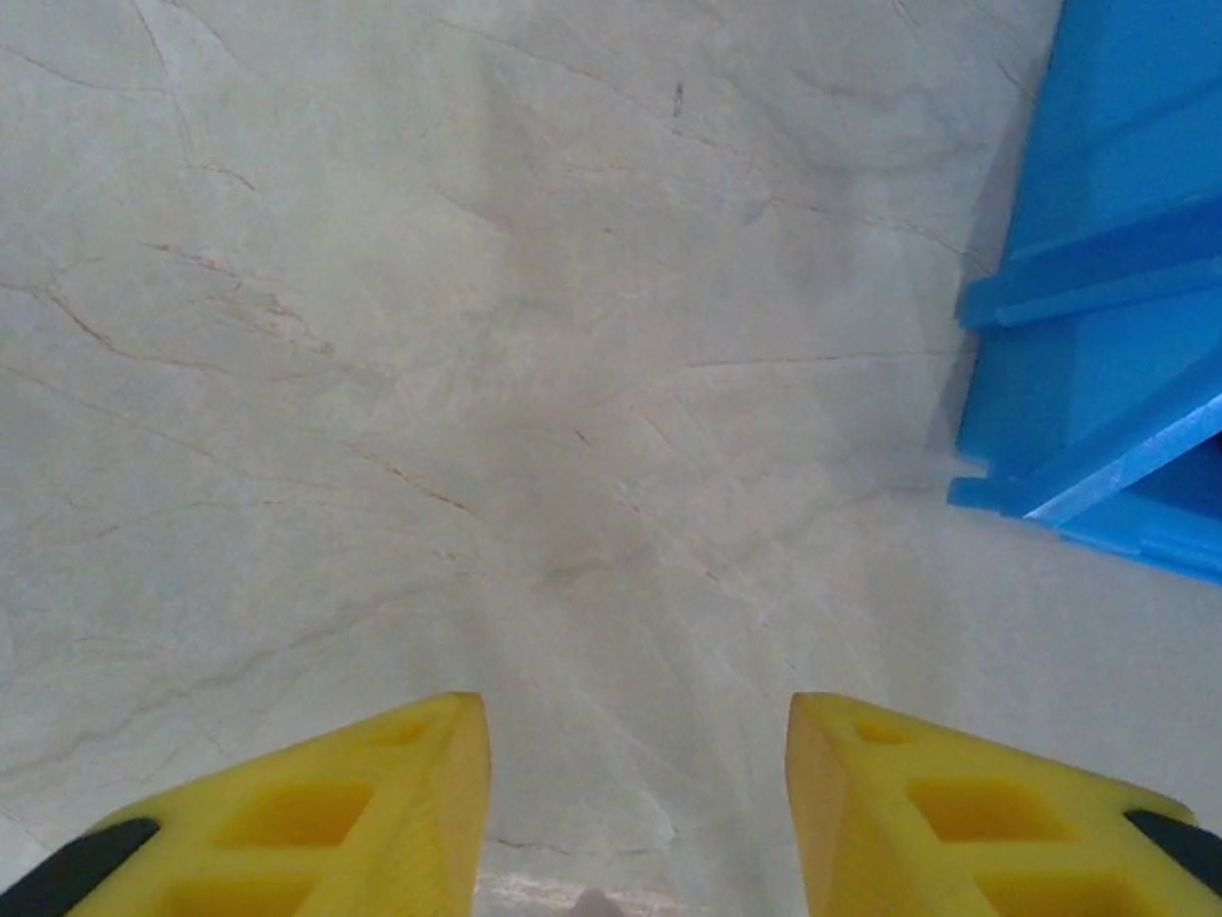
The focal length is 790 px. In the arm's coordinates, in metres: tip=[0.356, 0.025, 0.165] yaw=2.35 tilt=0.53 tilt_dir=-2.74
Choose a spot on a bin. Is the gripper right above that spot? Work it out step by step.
Bin: pixel (1124, 316)
Going straight down, the gripper lands at: (530, 576)
Error right in the picture ≈ 0.137 m
Error up in the picture ≈ 0.068 m
Picture right, in the arm's axes = (cos(yaw), sin(yaw)) = (cos(2.35), sin(2.35)) = (-0.703, 0.711)
Picture up, in the arm's axes = (-sin(yaw), cos(yaw)) = (-0.711, -0.703)
Move = error right × picture right + error up × picture up = 0.137 × (-0.703, 0.711) + 0.068 × (-0.711, -0.703) = (-0.145, 0.050) m
Target = tip + move = (0.356, 0.025) + (-0.145, 0.050) = (0.211, 0.075) m
Distance to move = √((-0.145)² + 0.050²) = 0.153 m
Lined up (within 0.02 m)? 0.153 ≥ 0.02, so no
